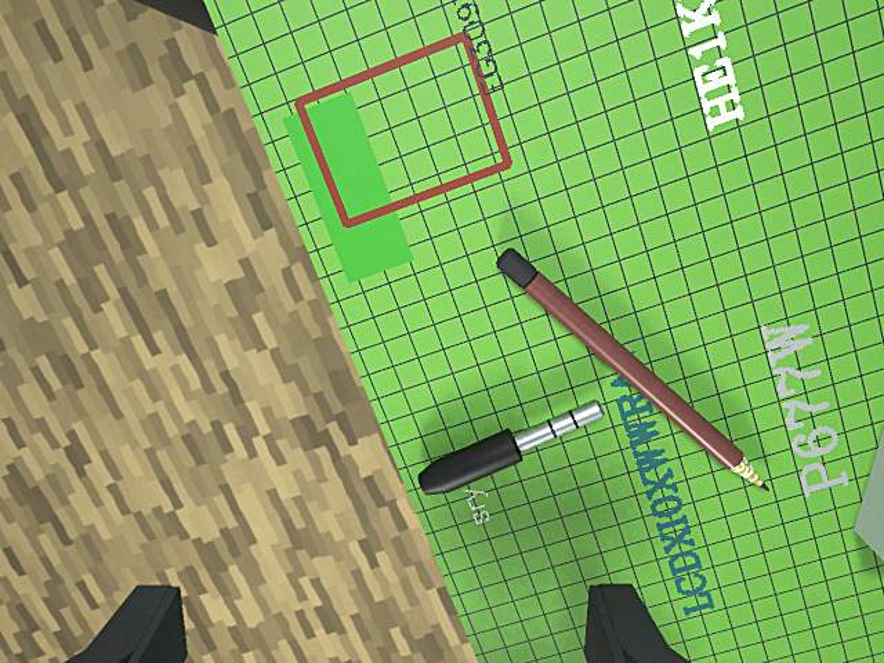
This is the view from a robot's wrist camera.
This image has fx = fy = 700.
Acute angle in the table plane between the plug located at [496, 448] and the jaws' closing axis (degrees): 27 deg
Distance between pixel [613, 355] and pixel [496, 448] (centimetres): 4.7 centimetres
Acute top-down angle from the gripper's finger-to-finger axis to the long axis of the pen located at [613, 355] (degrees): 41 deg
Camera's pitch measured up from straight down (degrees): 15 deg
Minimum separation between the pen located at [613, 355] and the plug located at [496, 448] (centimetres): 1.0 centimetres
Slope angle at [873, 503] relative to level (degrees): 90 deg
